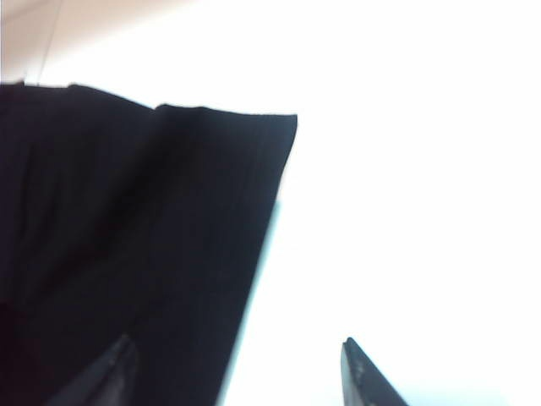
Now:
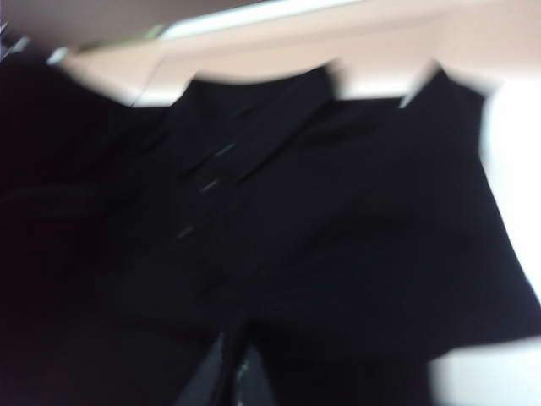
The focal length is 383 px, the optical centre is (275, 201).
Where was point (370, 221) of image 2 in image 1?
out of view
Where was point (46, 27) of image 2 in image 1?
out of view
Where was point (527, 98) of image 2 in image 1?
[102, 54]
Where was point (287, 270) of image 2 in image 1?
out of view
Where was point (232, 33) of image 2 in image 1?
out of view
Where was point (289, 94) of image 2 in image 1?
out of view
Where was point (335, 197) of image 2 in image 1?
out of view
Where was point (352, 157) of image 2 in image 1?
out of view
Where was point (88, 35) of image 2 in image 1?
out of view
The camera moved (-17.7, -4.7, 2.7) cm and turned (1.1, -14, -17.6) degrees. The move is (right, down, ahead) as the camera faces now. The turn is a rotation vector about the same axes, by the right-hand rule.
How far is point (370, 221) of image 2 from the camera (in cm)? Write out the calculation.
Same point in image 1: out of view, so can't triangulate
Depth: about 25.6 cm
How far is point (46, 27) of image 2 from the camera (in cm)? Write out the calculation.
Same point in image 1: out of view, so can't triangulate
Depth: about 62.8 cm
